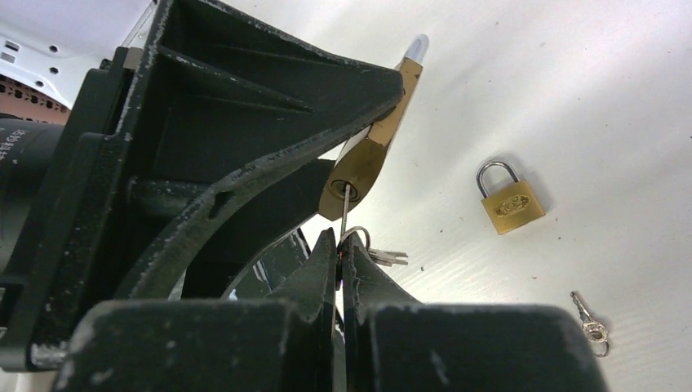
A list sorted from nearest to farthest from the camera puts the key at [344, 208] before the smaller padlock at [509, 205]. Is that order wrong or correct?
Correct
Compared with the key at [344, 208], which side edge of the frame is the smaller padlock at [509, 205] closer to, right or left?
Right
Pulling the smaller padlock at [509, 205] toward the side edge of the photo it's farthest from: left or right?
Left
